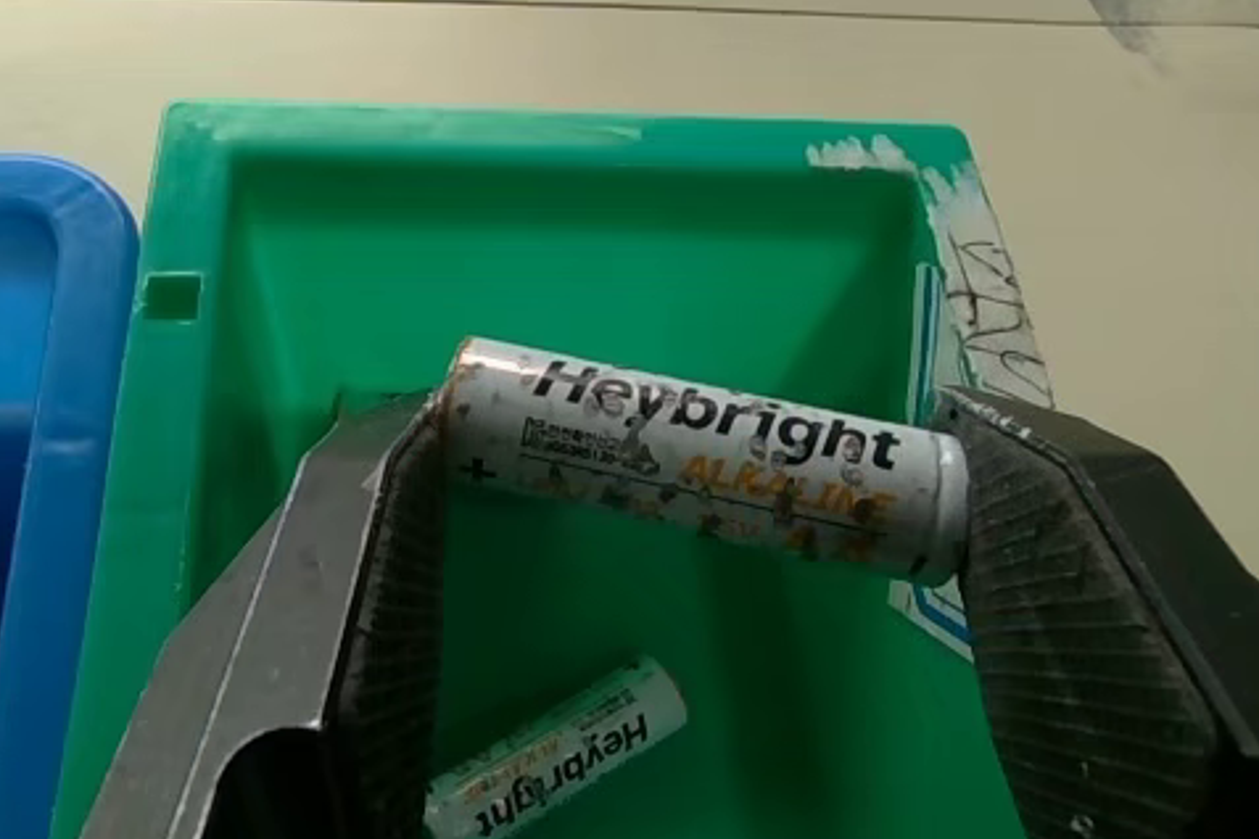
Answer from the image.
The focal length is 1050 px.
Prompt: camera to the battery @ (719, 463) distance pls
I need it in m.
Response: It's roughly 0.095 m from the lens.

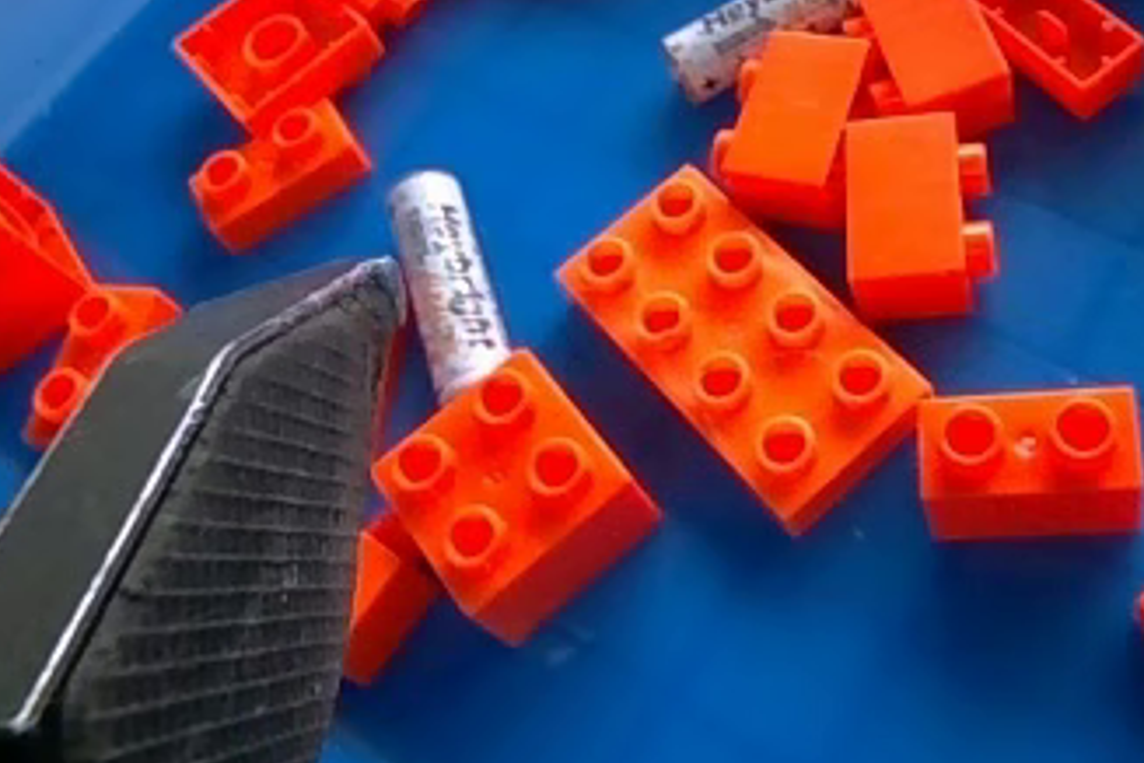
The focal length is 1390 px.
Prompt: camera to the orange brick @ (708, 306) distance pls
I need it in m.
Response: It's roughly 0.211 m from the lens.

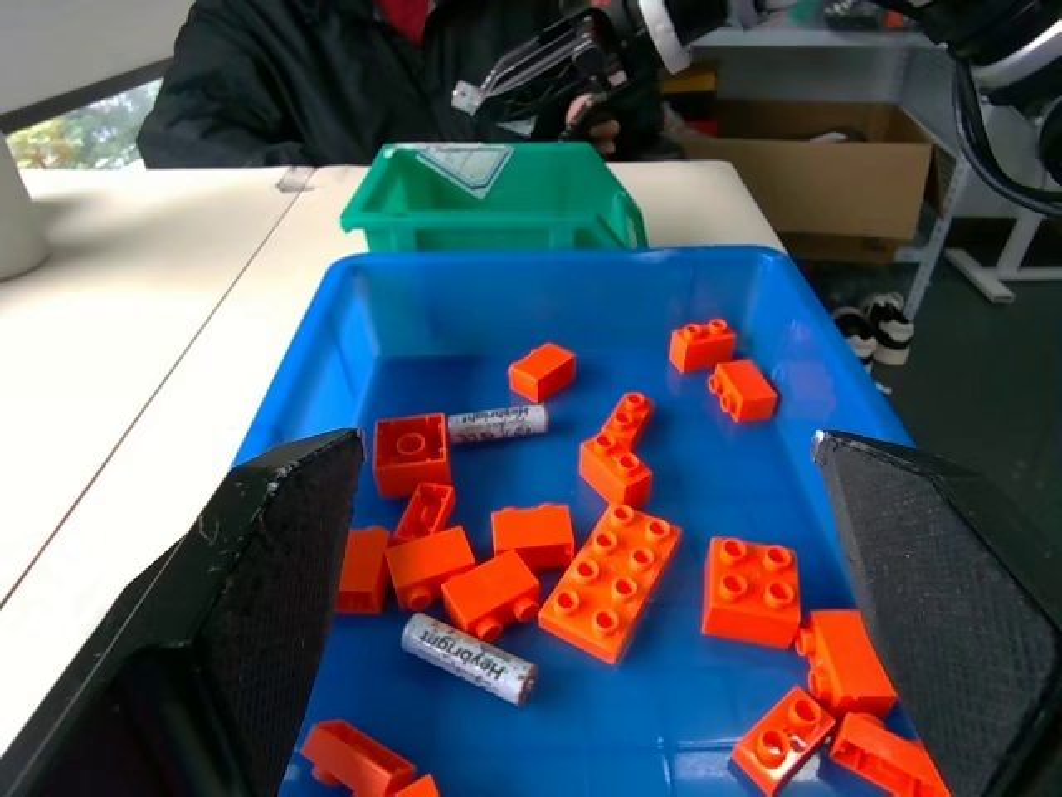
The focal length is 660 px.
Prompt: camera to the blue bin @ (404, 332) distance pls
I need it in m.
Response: It's roughly 0.351 m from the lens.

